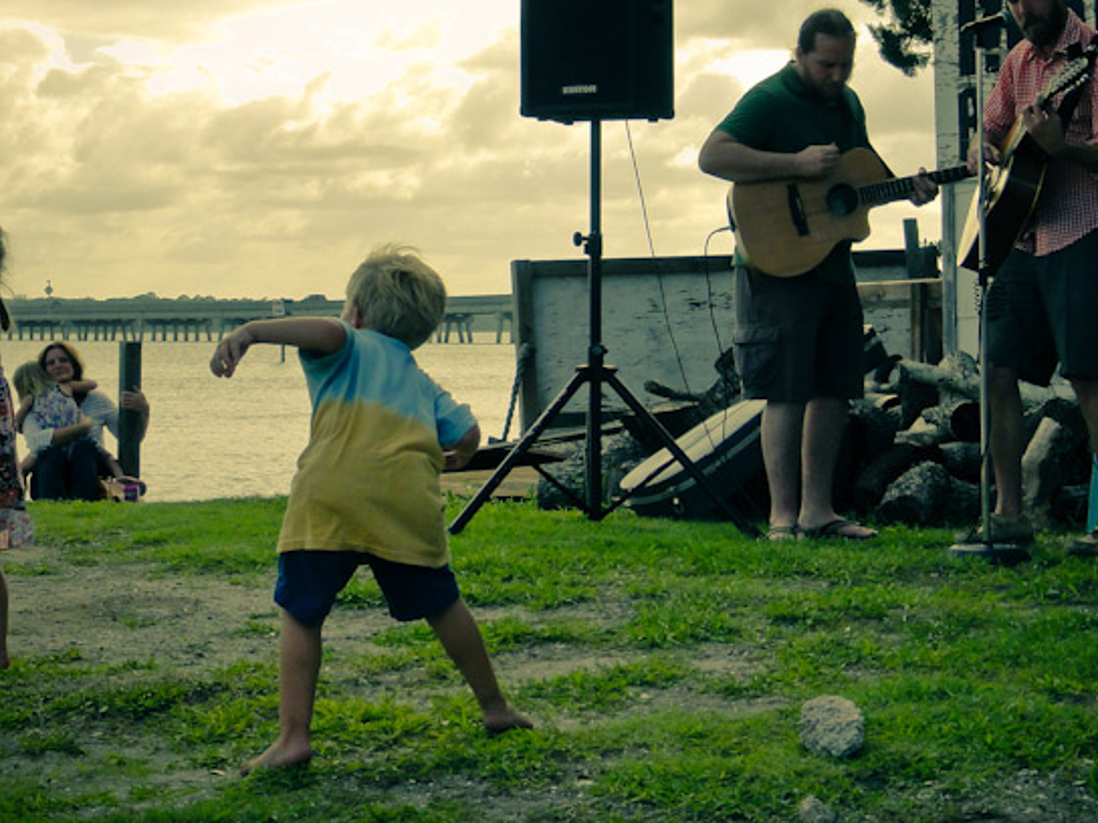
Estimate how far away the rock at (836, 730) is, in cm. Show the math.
Endpoints: (798, 726), (865, 726)
True size ≈ 15.8 cm
Size in the image = 865 − 798 = 67 px
Focal length ≈ 1550 px
Distance from the camera = focal length × true size / size in the image = 1550 × 15.8 / 67 = 365.5 cm
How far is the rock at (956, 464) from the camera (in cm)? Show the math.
Endpoints: (937, 461), (981, 461)
True size ≈ 22.2 cm
Size in the image = 981 − 937 = 44 px
Distance from the camera = focal length × true size / size in the image = 1550 × 22.2 / 44 = 782.0 cm
